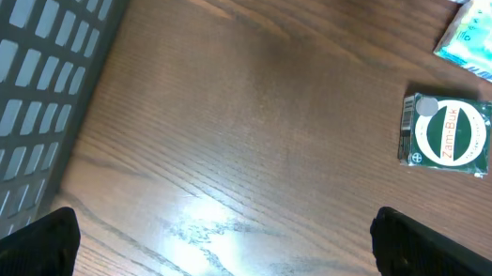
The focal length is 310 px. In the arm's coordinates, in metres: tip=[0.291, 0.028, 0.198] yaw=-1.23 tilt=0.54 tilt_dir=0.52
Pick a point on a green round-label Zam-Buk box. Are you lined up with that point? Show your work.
Green round-label Zam-Buk box: at (446, 122)
Going straight down, the gripper lands at: (242, 168)
Offset right in the picture ≈ 0.174 m
Offset up in the picture ≈ 0.044 m
Picture right, in the arm's axes = (cos(yaw), sin(yaw)) = (cos(-1.23), sin(-1.23)) = (0.334, -0.942)
Picture up, in the arm's axes = (-sin(yaw), cos(yaw)) = (0.942, 0.334)
Move = offset right · picture right + offset up · picture up = 0.174 · (0.334, -0.942) + 0.044 · (0.942, 0.334) = (0.100, -0.149) m
Goal = tip + move = (0.291, 0.028) + (0.100, -0.149) = (0.391, -0.121) m
Distance to move = √(0.100² + (-0.149)²) = 0.179 m
Lined up (within 0.02 m)? 0.179 ≥ 0.02, so no
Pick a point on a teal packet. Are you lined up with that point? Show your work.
Teal packet: at (479, 43)
Going straight down, the gripper lands at: (242, 168)
Offset right in the picture ≈ 0.199 m
Offset up in the picture ≈ 0.111 m
Picture right, in the arm's axes = (cos(yaw), sin(yaw)) = (cos(-1.23), sin(-1.23)) = (0.334, -0.942)
Picture up, in the arm's axes = (-sin(yaw), cos(yaw)) = (0.942, 0.334)
Move = offset right · picture right + offset up · picture up = 0.199 · (0.334, -0.942) + 0.111 · (0.942, 0.334) = (0.171, -0.150) m
Goal = tip + move = (0.291, 0.028) + (0.171, -0.150) = (0.462, -0.122) m
Distance to move = √(0.171² + (-0.150)²) = 0.227 m
Lined up (within 0.02 m)? 0.227 ≥ 0.02, so no
